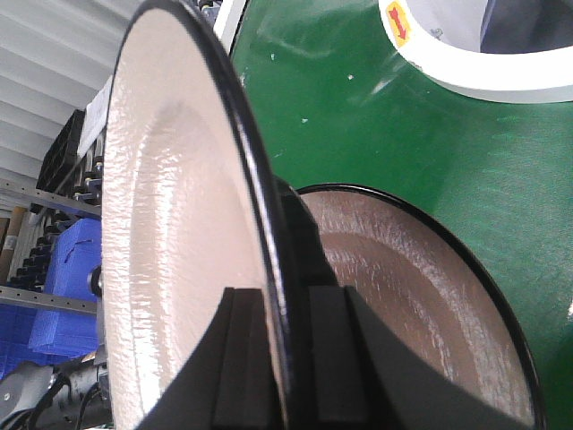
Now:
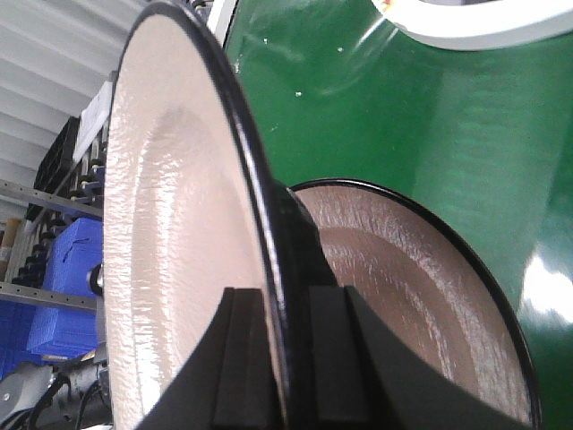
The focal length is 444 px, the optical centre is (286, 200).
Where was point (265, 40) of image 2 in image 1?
[272, 56]
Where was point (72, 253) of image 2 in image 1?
[73, 255]
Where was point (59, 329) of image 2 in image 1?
[60, 332]
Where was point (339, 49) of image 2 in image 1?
[350, 77]
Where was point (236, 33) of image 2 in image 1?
[243, 42]
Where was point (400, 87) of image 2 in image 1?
[413, 128]
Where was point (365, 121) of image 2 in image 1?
[375, 160]
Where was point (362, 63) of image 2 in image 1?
[373, 95]
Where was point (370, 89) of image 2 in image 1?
[381, 124]
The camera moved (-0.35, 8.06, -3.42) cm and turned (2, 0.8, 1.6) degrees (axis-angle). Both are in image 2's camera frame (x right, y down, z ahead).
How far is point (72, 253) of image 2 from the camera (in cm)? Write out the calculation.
In image 1: (73, 255)
Lens distortion: small
Without the rotation = (73, 255) rotated by (-2, -0.8, -1.6) degrees = (66, 277)
Parallax in y = 277 − 253 = 24 px
Pixels from centre = 277 − 200 = 77 px
Depth = (focal length × move down − pixels from centre × move ahead) / parallax = (444 × 8.06 − 77 × (-3.42)) / 24 = (3578.64 − (-263.34)) / 24 = 3841.98 / 24 = 160.1 cm
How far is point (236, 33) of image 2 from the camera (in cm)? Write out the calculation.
In image 1: (243, 42)
Lens distortion: small
Without the rotation = (243, 42) rotated by (-2, -0.8, -1.6) degrees = (233, 60)
Parallax in y = 60 − 33 = 27 px
Pixels from centre = 60 − 200 = -140 px
Depth = (focal length × move down − pixels from centre × move ahead) / parallax = (444 × 8.06 − (-140) × (-3.42)) / 27 = (3578.64 − 478.8) / 27 = 3099.84 / 27 = 114.8 cm
